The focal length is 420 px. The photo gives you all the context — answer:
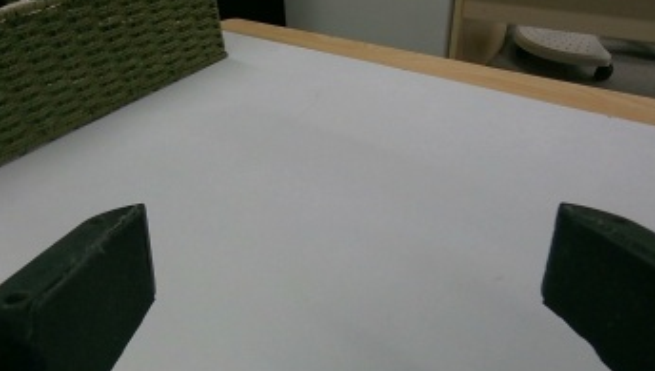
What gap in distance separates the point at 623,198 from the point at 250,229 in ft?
0.831

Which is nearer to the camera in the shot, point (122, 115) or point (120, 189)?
point (120, 189)

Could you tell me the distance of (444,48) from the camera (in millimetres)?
1497

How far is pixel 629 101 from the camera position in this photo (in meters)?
0.418

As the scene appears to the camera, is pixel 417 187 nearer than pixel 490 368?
No

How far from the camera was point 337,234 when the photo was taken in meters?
0.275

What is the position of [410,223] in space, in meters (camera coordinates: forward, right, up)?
(0.279, 0.055, -0.025)

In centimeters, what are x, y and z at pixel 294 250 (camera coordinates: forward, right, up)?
(26.7, -2.2, -4.2)

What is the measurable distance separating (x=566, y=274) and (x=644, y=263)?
0.017m

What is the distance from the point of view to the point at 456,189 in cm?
30.3

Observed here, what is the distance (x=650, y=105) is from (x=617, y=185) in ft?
0.571

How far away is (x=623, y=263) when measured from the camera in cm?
6.8

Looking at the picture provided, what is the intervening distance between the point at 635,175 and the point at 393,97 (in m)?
0.208

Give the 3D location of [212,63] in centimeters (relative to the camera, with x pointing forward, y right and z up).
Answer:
(51.6, -14.5, 15.3)

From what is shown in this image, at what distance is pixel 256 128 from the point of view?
0.391m

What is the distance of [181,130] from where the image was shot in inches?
15.67

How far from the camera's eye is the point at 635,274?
67 mm

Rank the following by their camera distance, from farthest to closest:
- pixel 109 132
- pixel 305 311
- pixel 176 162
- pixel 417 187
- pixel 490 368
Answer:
pixel 109 132, pixel 176 162, pixel 417 187, pixel 305 311, pixel 490 368

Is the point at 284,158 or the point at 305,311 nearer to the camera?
the point at 305,311

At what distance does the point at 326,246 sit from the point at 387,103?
0.639ft

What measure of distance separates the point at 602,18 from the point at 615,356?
4.763 ft

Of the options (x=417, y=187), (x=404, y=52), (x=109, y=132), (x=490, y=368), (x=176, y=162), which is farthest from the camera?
(x=404, y=52)

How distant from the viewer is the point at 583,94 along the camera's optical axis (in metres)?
0.436
